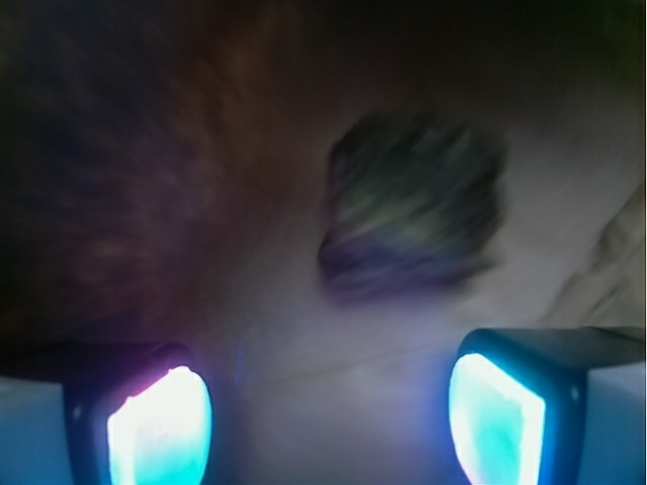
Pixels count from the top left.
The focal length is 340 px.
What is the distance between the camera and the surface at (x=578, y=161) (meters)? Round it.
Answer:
0.09
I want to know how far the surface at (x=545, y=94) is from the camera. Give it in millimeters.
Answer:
99
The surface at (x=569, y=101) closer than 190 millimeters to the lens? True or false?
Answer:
true
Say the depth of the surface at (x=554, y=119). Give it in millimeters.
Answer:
97
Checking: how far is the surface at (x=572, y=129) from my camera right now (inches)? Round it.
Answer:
4
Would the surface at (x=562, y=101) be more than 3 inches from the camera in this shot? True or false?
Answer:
true
